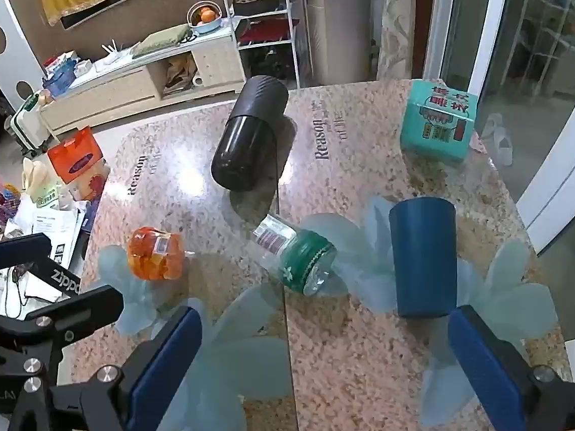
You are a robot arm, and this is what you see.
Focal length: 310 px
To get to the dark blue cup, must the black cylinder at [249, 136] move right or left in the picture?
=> right
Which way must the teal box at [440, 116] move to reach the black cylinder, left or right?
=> left
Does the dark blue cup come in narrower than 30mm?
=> no
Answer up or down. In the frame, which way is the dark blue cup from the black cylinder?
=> down
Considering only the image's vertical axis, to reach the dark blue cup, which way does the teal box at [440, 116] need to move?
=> down
